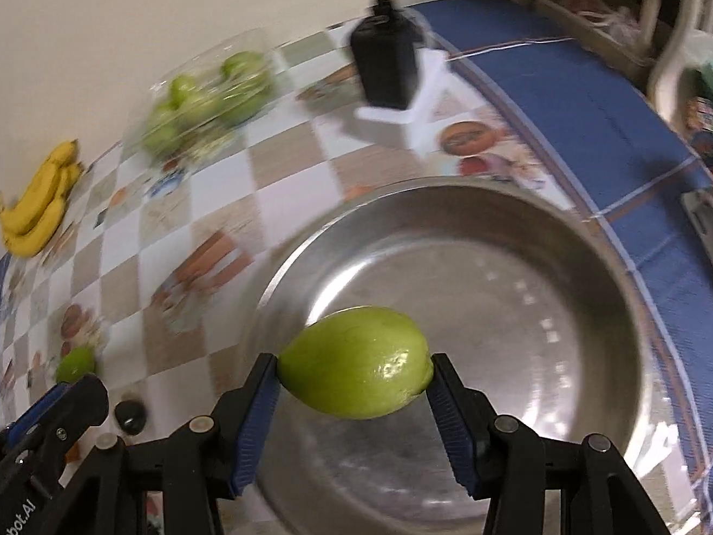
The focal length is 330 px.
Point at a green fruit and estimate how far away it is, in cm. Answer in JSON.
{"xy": [361, 361], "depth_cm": 9.5}
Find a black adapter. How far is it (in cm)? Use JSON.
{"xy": [383, 39], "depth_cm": 17.0}
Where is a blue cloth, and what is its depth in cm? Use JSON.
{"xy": [626, 168], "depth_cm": 19.2}
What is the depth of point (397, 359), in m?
0.10
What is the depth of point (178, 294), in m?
0.24
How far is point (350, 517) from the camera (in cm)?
15.0
